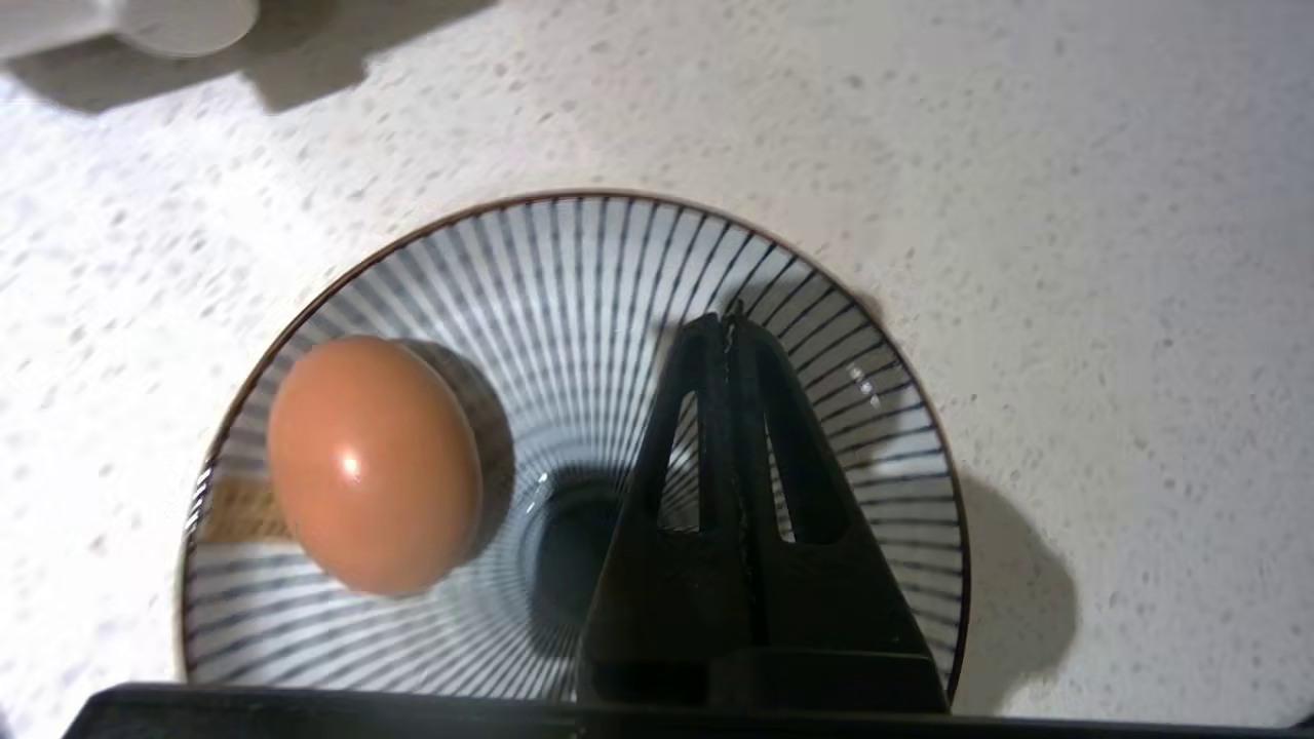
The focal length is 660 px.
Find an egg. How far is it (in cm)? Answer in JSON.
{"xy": [376, 464], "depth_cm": 13.4}
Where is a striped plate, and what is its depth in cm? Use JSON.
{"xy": [873, 339], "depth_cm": 17.5}
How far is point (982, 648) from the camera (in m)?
0.197
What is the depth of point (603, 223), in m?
0.173
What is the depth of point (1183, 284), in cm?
22.5
